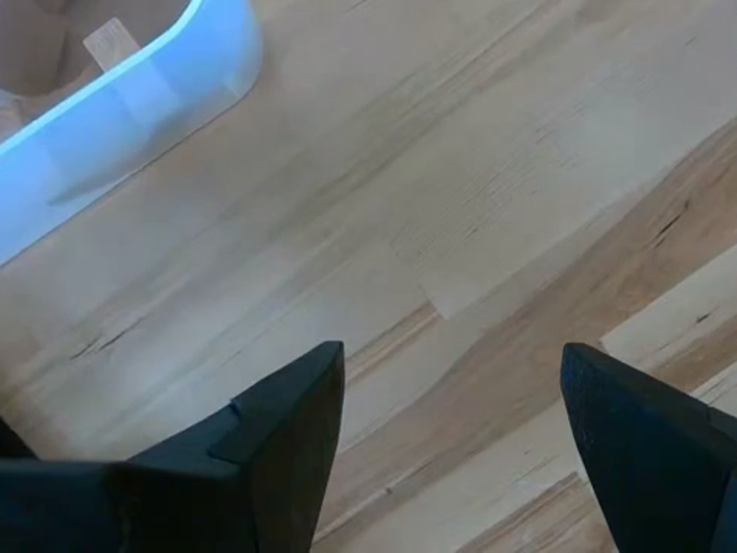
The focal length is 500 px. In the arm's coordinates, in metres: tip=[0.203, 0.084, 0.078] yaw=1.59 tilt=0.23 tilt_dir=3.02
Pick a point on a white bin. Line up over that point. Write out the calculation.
White bin: pixel (42, 175)
Spot straight below the gripper: (434, 299)
Offset right in the image ≈ -0.118 m
Offset up in the image ≈ 0.046 m
Image right, in the arm's axes = (cos(yaw), sin(yaw)) = (cos(1.59), sin(1.59)) = (-0.019, 1.000)
Image up, in the arm's axes = (-sin(yaw), cos(yaw)) = (-1.000, -0.019)
Move = offset right × image right + offset up × image up = -0.118 × (-0.019, 1.000) + 0.046 × (-1.000, -0.019) = (-0.044, -0.119) m
New position = tip + move = (0.203, 0.084) + (-0.044, -0.119) = (0.159, -0.035) m
Distance to move = √((-0.044)² + (-0.119)²) = 0.127 m
Lined up to begin with (within 0.02 m)? 0.127 ≥ 0.02, so no
